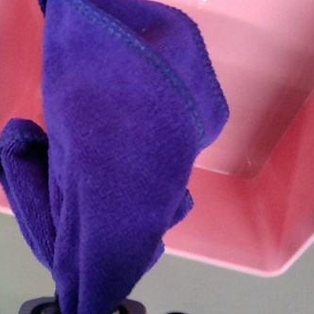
The distance between the lens and the surface at (138, 59) is 13 cm.
The vector from the cloth @ (113, 158) to the surface at (269, 86) has a length of 22 cm.
The surface at (24, 111) is at a depth of 28 cm.
The cloth @ (113, 158) has a depth from the camera of 12 cm.
The depth of the surface at (218, 186) is 36 cm.
The distance between the lens and the surface at (218, 90) is 16 cm.
The surface at (295, 237) is at a depth of 28 cm.
